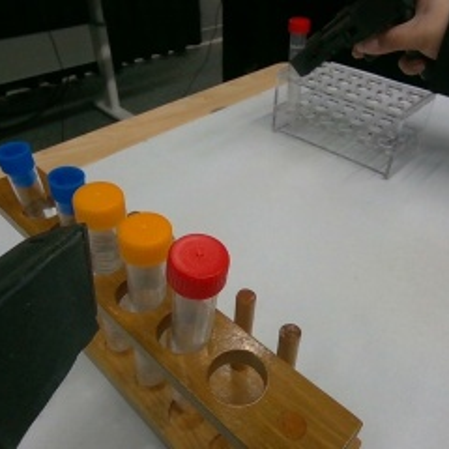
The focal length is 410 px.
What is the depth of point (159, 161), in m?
0.432
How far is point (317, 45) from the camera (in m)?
0.411
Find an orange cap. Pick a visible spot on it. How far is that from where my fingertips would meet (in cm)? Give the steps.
Where the fingertips would meet: pixel (289, 252), depth ≈ 11.4 cm
Orange cap: pixel (98, 199), depth ≈ 17.0 cm
Forward = object depth − fingertip depth = 17.0 − 11.4 = 5.6 cm
Right of the fingertips ≈ -7.5 cm
Down from the fingertips ≈ -1.8 cm
Distance = √(forward² + right² + down²) = √(5.6² + (-7.5)² + (-1.8)²) = 9.5 cm
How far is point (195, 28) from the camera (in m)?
2.590
